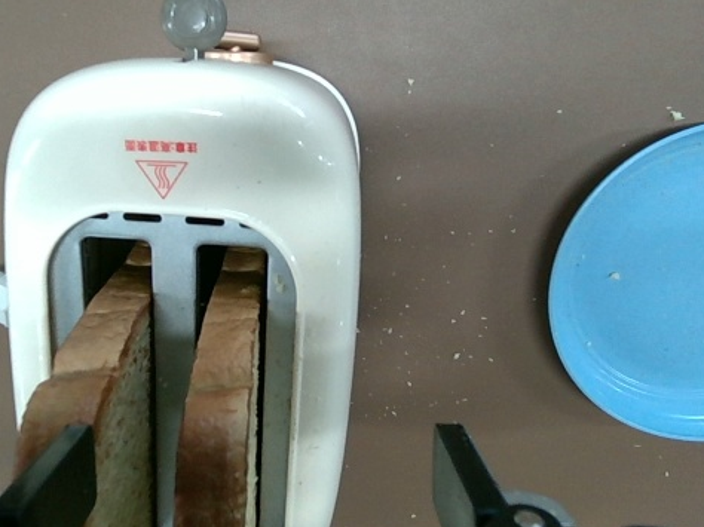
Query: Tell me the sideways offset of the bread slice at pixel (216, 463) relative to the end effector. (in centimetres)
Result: 1.2 cm to the left
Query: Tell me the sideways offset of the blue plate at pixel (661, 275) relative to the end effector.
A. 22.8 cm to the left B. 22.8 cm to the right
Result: B.
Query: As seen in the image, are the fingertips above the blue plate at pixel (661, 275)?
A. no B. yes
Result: A.
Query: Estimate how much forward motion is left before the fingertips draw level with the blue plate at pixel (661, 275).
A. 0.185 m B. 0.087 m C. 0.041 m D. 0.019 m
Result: A.
